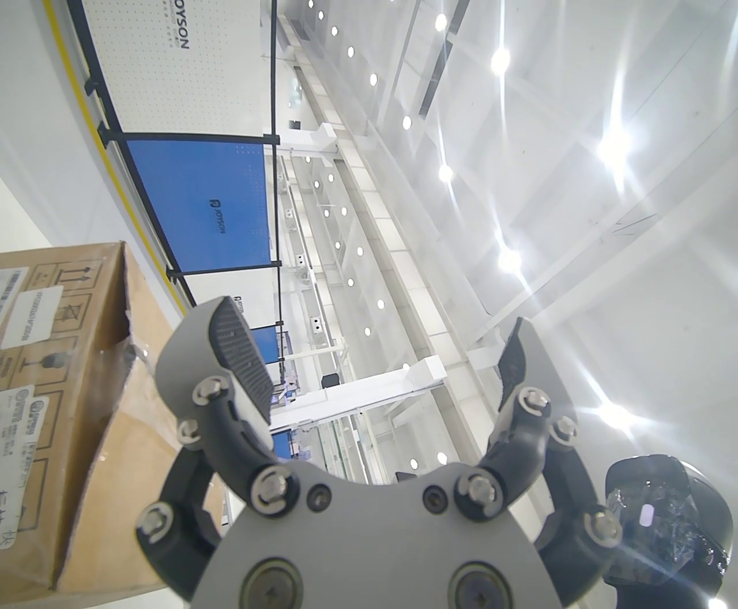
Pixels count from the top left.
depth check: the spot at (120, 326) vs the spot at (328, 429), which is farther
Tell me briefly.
The spot at (328, 429) sits farther back.
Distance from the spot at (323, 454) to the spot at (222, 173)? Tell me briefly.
About 6.94m apart.
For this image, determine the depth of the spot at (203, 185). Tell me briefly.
About 2.22m.
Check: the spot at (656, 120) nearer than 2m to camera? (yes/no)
no
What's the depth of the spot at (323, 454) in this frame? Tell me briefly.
It's roughly 7.04m from the lens.
